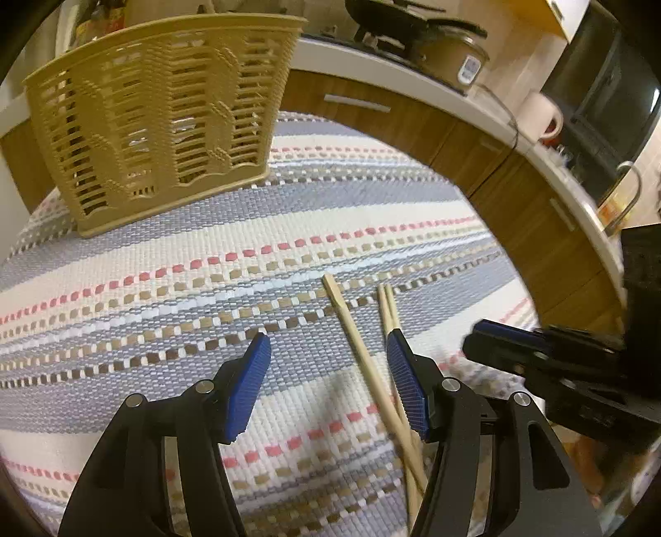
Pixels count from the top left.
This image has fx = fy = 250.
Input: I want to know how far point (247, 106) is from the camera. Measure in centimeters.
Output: I'd say 14.1 centimeters.
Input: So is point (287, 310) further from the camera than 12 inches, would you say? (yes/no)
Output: no
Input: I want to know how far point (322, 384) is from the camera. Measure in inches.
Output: Close to 5.5 inches.
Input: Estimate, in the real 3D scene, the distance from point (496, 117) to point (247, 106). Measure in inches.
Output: My estimate is 32.2 inches.
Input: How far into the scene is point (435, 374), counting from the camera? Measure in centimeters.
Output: The depth is 8.1 centimeters.
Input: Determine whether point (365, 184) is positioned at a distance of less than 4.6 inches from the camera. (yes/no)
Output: no
